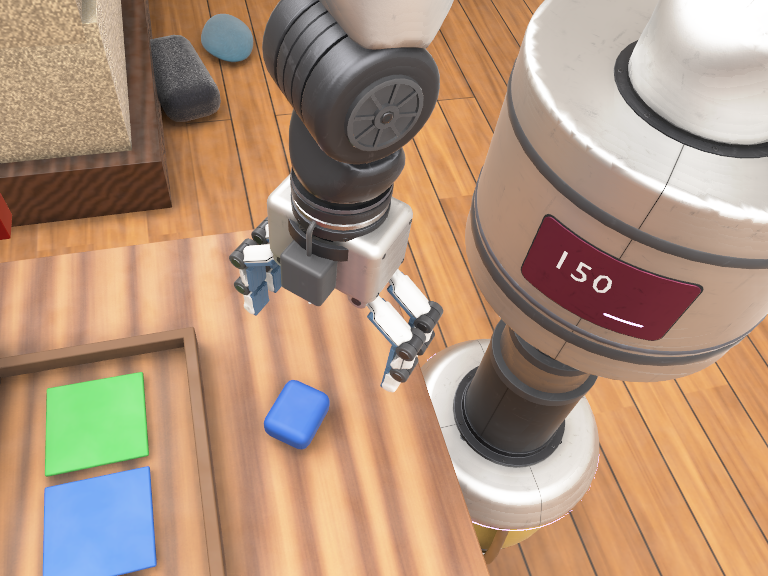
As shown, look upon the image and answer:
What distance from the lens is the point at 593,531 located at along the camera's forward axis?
56.67 inches

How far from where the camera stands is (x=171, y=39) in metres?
2.100

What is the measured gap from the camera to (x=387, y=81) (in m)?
0.304

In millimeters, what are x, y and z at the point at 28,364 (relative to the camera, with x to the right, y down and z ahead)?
(-346, 74, 636)

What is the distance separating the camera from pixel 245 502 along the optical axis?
61.3 centimetres

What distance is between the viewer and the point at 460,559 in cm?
60.4

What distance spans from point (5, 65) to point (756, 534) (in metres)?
1.975

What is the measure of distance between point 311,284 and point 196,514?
0.969ft

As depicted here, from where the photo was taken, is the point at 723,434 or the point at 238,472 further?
the point at 723,434

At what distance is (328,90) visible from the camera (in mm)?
298

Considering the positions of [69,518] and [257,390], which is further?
[257,390]

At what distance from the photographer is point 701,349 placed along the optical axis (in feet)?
2.091

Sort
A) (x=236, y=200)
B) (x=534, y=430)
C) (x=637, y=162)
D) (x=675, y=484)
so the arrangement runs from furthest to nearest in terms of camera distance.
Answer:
(x=236, y=200) > (x=675, y=484) > (x=534, y=430) > (x=637, y=162)

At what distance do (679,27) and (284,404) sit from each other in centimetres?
47.1

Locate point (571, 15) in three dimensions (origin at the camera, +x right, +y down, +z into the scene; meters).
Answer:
(0.174, -0.253, 0.608)

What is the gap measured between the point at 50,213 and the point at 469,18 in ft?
5.605

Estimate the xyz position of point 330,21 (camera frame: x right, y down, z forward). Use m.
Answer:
(-0.025, -0.125, 0.307)

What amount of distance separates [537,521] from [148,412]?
27.89 inches

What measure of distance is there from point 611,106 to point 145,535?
53.6 centimetres

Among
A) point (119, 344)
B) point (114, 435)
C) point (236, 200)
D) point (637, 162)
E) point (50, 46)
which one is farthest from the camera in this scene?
point (236, 200)

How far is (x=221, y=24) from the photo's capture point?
2.294 meters

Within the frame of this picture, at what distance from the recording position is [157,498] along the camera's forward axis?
1.944 ft
